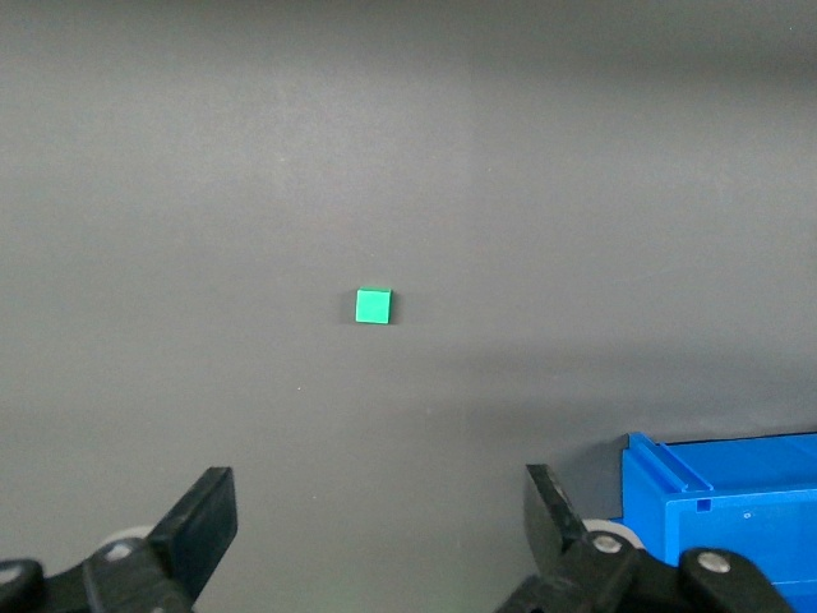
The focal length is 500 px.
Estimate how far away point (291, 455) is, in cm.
61.7
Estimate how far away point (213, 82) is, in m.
0.55
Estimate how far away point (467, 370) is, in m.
0.60
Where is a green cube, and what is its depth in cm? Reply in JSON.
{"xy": [374, 307], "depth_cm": 57.9}
